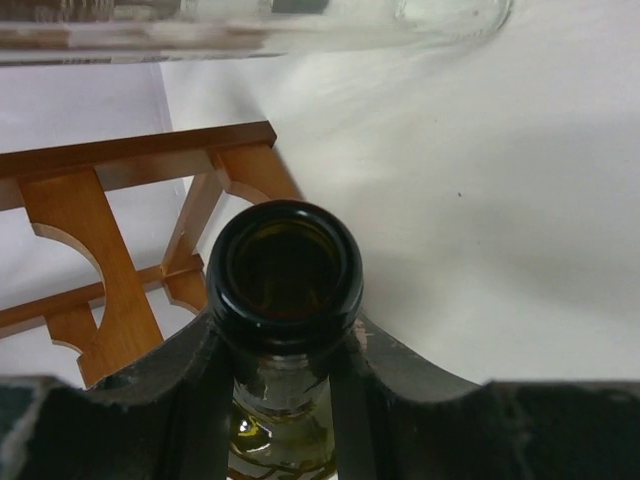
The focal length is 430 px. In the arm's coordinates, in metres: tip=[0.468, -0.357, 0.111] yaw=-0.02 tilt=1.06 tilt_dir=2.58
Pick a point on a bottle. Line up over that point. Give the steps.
Bottle: at (284, 270)
Going straight down, the gripper lands at: (452, 236)
Offset right in the image: about 0.023 m (measured in the arm's xy plane; from this camera angle, the point appears left of the landing spot)
Offset up in the image: about 0.023 m (measured in the arm's xy plane; from this camera angle, the point appears below the landing spot)
Image right, in the arm's axes = (cos(yaw), sin(yaw)) = (cos(-0.02), sin(-0.02)) = (1.000, -0.020)
Image up, in the arm's axes = (-sin(yaw), cos(yaw)) = (0.020, 1.000)
Move = offset right * image right + offset up * image up = 0.023 * (1.000, -0.020) + 0.023 * (0.020, 1.000) = (0.023, 0.023) m
Goal = tip + move = (0.468, -0.357) + (0.023, 0.023) = (0.491, -0.334) m
Length of the move = sqrt(0.023^2 + 0.023^2) = 0.033 m
Lined up before moving (within 0.02 m)? 0.033 >= 0.02, so no
